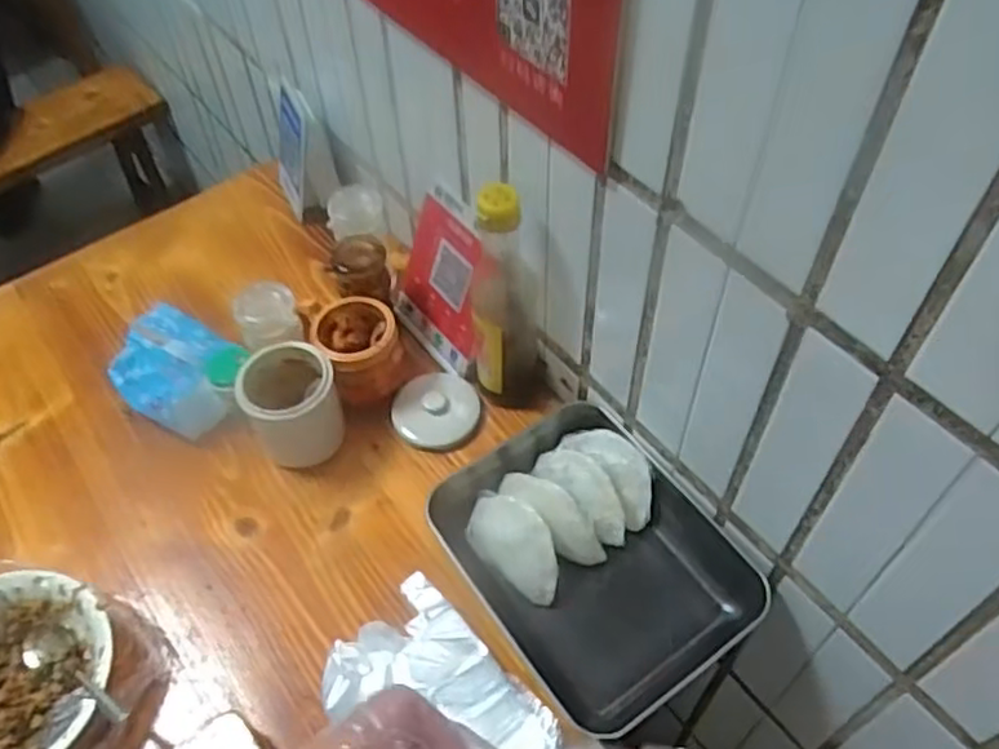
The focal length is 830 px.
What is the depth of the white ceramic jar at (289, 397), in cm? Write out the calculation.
Opposite edges: (291, 341), (291, 469)
True size ~ 12.1 cm
Size in the image = 469 - 341 = 128 px
Distance = focal length * true size / size in the image = 830 * 12.1 / 128 = 78.5 cm
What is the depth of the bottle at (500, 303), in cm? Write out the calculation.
Opposite edges: (496, 181), (509, 399)
True size ~ 20.0 cm
Size in the image = sqrt((509 - 496)**2 + (399 - 181)**2) = 218 px
Distance = focal length * true size / size in the image = 830 * 20.0 / 218 = 76.1 cm
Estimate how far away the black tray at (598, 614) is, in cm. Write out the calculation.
Opposite edges: (498, 446), (686, 687)
True size ~ 26.3 cm
Size in the image = sqrt((686 - 498)**2 + (687 - 446)**2) = 306 px
Distance = focal length * true size / size in the image = 830 * 26.3 / 306 = 71.3 cm
